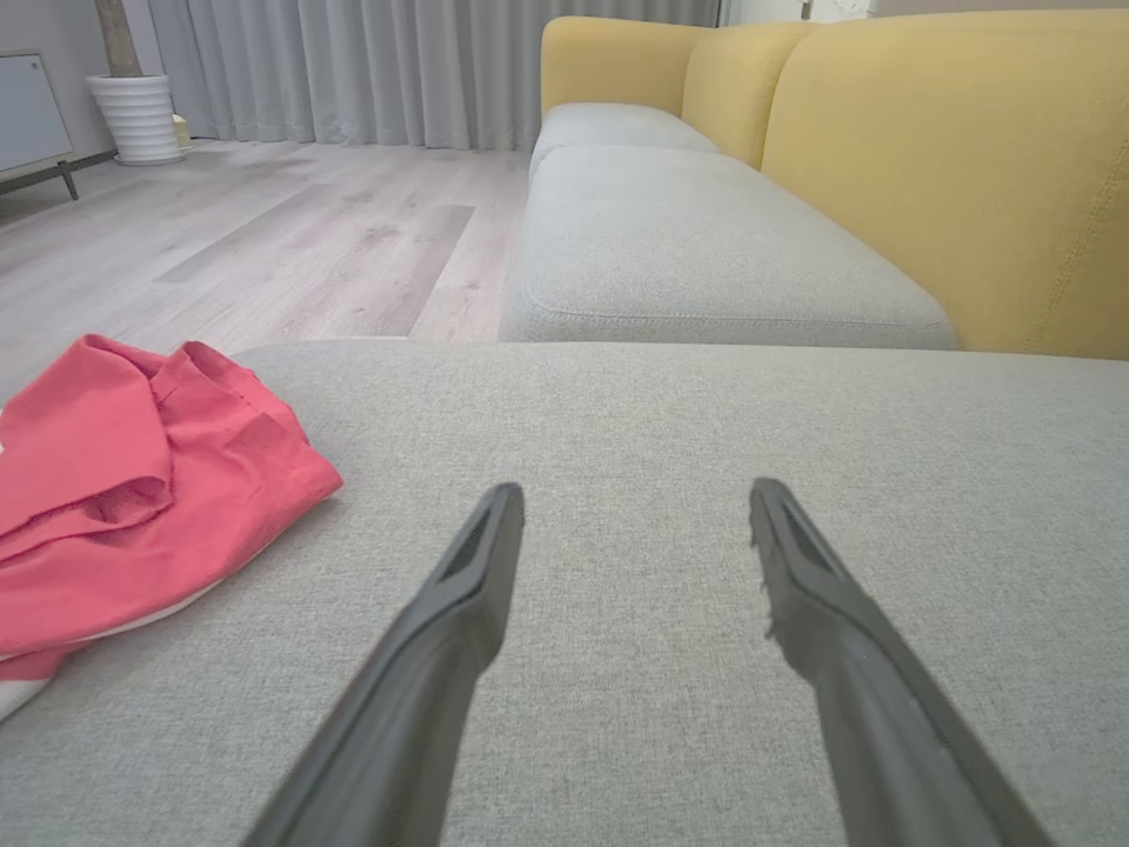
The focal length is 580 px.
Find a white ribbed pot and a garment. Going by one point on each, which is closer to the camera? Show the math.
White ribbed pot: at (133, 98), depth: about 244.2 cm
Garment: at (154, 468), depth: about 25.3 cm
Compare the depths: 25.3 < 244.2
Closer: garment
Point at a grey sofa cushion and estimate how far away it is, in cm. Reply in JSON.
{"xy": [676, 251], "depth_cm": 73.4}
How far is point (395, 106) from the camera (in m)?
3.240
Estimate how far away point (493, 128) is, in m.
3.373
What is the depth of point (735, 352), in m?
0.483
